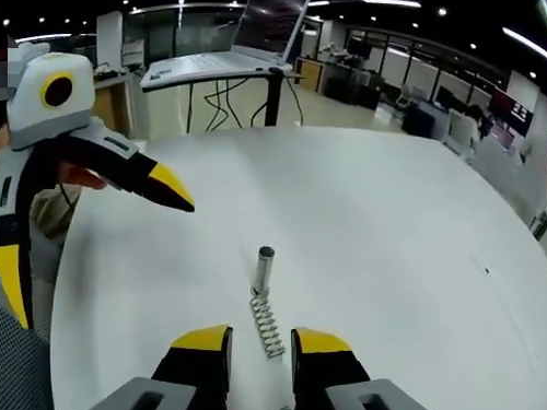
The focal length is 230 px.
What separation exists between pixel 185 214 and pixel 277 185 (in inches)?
5.40

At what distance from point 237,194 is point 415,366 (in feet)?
0.959

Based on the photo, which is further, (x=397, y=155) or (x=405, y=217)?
(x=397, y=155)

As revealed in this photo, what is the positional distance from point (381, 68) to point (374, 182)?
5.695m

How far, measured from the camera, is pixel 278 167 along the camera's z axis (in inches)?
14.62

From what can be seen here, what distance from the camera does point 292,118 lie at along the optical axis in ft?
9.738

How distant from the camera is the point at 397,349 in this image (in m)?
0.163

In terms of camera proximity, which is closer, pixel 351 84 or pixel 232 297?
pixel 232 297

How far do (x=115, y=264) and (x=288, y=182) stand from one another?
0.255 meters

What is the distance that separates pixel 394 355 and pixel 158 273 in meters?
0.239

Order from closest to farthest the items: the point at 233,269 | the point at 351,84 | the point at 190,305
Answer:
the point at 190,305
the point at 233,269
the point at 351,84

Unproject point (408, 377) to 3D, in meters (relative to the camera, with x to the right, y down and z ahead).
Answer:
(0.129, 0.151, 0.139)

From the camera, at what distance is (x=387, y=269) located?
0.238 meters

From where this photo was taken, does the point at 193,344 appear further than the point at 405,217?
No

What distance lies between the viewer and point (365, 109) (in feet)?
14.419

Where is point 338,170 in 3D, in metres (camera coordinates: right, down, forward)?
(0.116, -0.063, 0.399)

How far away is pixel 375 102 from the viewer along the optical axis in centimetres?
437.3

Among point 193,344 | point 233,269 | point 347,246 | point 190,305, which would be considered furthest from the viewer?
point 347,246

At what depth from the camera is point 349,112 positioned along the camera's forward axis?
12.733 ft

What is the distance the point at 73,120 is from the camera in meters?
0.121

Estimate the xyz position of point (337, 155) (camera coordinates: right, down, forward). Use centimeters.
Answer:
(12.8, -9.9, 44.4)

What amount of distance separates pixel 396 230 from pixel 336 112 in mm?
3837

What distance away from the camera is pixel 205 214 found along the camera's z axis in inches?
10.51
